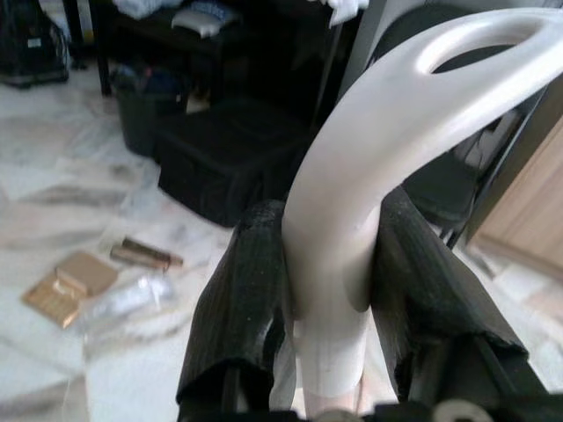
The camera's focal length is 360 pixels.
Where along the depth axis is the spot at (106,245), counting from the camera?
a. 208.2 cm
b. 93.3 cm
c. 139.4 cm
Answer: b.
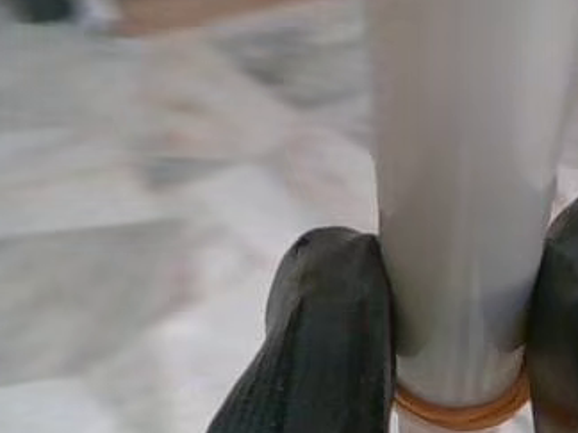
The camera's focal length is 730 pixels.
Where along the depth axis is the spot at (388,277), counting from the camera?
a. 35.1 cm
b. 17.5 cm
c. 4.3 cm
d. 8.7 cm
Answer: d.
